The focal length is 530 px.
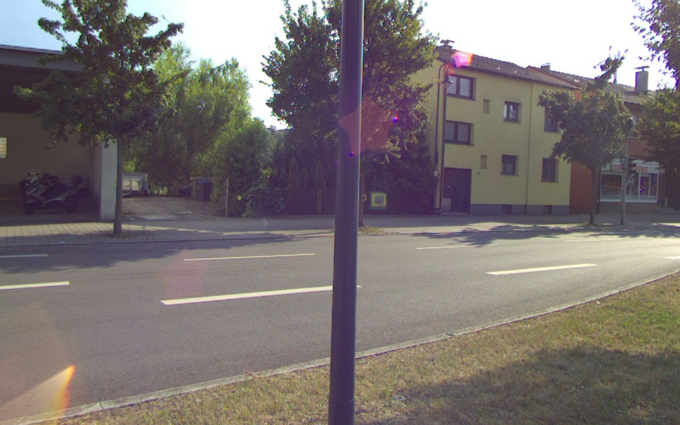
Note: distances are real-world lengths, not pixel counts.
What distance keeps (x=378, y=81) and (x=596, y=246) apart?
305 inches

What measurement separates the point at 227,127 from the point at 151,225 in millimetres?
11831

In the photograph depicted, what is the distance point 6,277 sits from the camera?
7.43 metres

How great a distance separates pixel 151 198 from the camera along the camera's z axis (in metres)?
22.2

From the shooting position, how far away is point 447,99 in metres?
25.9

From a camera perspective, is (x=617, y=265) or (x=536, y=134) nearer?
(x=617, y=265)

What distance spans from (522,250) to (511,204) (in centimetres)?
1715

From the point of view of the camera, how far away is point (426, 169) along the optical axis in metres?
25.3

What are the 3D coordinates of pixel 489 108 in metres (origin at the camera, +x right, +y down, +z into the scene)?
(7.71, -5.21, 27.68)

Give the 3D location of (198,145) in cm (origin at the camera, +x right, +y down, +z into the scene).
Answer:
(-793, -362, 2884)

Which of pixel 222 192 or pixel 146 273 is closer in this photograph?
pixel 146 273

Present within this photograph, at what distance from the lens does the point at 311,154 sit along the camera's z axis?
26977 mm

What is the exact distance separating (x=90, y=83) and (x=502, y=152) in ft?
71.8

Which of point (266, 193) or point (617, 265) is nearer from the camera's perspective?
point (617, 265)

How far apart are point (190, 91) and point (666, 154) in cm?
2704

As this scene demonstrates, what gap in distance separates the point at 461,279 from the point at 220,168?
1613 cm

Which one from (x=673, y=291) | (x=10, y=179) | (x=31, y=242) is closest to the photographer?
(x=673, y=291)

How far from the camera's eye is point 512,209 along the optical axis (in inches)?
1134

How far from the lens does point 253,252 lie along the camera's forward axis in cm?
1103

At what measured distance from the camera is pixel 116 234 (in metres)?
13.2

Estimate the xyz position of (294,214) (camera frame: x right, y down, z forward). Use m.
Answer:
(-1.82, 0.05, 20.84)

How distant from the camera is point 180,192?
89.2 ft

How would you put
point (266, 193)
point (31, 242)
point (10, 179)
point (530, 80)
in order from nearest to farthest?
point (31, 242), point (266, 193), point (530, 80), point (10, 179)
